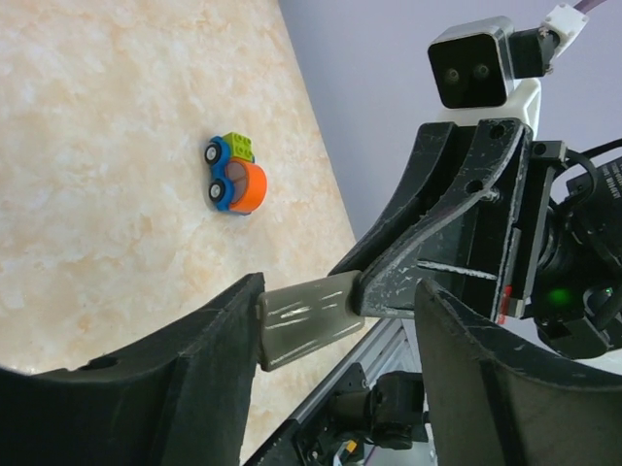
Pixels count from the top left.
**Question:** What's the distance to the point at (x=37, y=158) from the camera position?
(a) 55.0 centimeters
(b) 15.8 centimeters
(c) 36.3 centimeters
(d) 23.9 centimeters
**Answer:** c

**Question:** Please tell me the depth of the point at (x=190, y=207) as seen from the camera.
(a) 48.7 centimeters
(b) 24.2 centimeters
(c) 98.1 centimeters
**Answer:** a

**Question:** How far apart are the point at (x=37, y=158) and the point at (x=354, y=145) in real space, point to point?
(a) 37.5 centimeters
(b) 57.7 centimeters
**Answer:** b

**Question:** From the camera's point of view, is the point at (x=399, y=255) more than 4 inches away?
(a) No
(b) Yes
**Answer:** b

